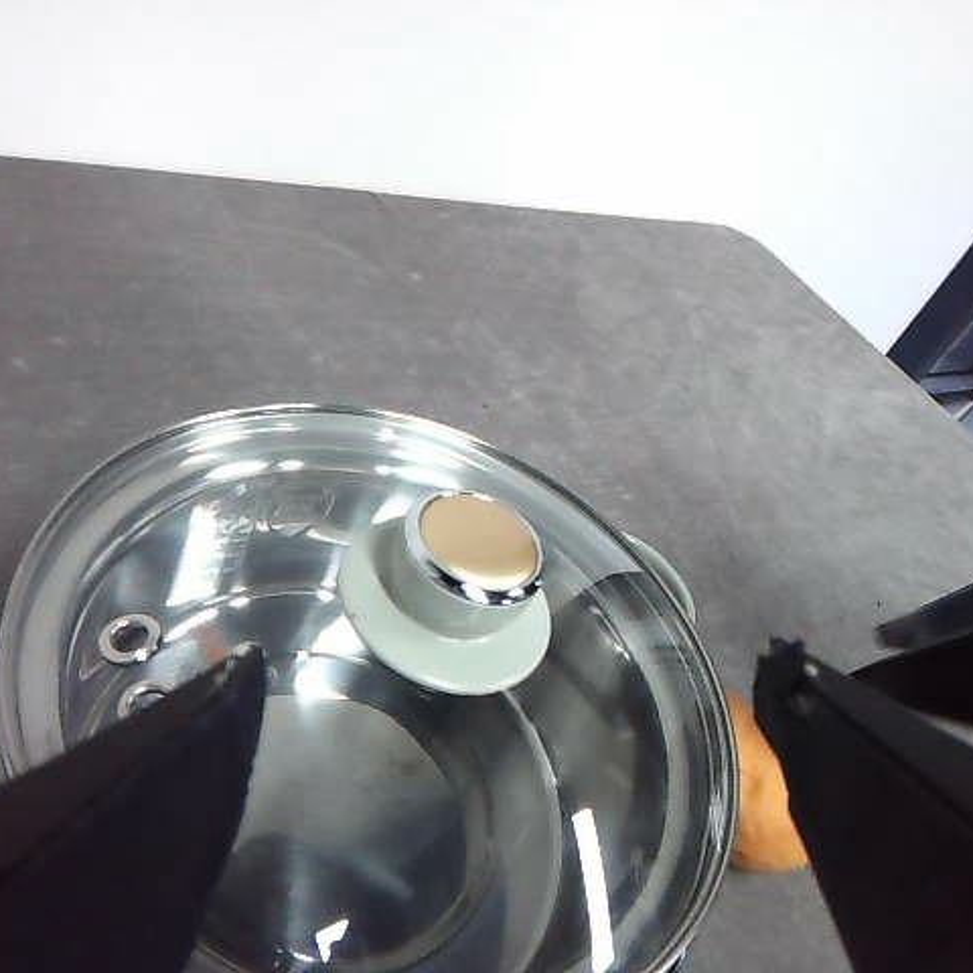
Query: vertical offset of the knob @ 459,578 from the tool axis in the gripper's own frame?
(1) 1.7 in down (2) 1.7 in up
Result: 1
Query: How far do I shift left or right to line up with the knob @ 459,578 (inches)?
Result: 0.6 in left
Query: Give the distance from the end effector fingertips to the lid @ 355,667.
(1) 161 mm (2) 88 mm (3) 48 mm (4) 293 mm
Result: 4
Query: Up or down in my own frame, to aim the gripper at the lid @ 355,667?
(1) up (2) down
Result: 2
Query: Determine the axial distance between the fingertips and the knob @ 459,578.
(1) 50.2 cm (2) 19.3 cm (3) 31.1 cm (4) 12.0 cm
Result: 4
